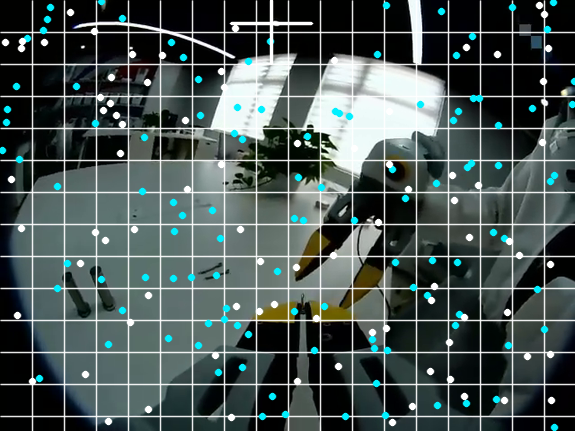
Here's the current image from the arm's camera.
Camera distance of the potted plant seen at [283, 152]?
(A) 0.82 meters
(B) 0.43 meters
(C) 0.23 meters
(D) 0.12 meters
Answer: A
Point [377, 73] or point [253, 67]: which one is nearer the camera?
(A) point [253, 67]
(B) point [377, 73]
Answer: B
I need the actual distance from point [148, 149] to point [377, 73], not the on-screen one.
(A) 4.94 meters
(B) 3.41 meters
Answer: B
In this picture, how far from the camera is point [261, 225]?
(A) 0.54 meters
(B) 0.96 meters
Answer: A
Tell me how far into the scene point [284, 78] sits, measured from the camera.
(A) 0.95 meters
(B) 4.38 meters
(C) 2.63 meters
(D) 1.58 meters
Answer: C
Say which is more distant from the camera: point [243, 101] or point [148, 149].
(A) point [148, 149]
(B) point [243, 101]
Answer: B
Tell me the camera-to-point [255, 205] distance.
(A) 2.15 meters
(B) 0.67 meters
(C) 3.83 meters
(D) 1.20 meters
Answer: B
